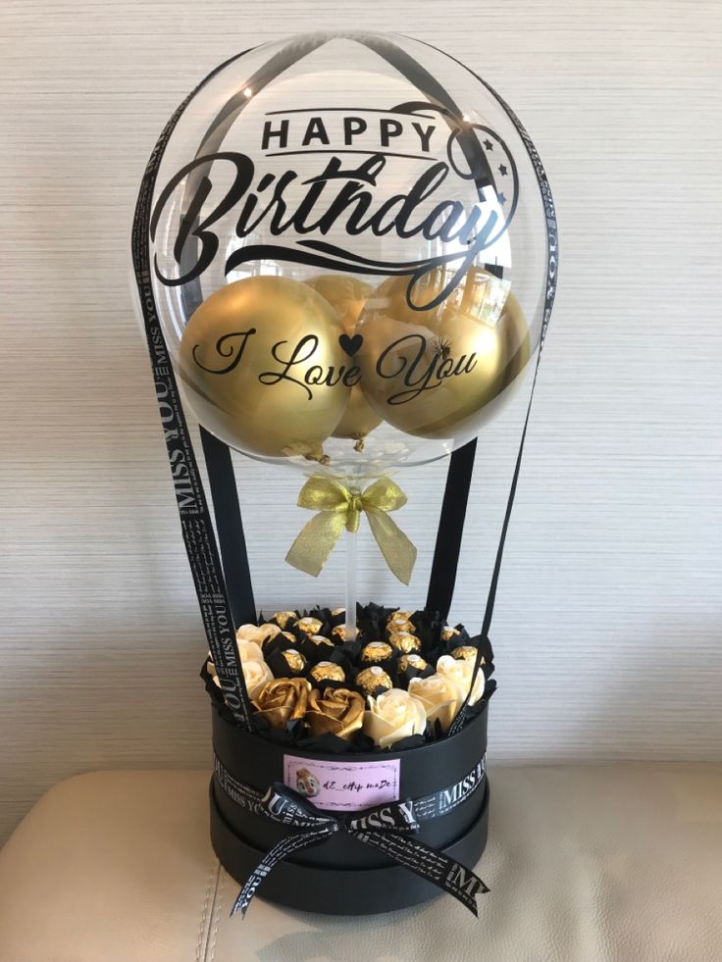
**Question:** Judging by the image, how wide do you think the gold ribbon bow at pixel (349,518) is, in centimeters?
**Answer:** 8.6 cm

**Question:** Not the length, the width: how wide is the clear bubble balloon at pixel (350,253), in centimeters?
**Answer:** 32.7 cm

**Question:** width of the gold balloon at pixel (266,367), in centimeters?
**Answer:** 13.6 cm

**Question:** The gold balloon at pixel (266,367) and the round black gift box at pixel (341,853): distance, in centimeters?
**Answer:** 43.5 cm

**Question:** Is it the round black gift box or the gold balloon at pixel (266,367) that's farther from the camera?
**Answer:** the round black gift box

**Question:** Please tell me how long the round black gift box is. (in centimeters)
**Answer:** 24.0 cm

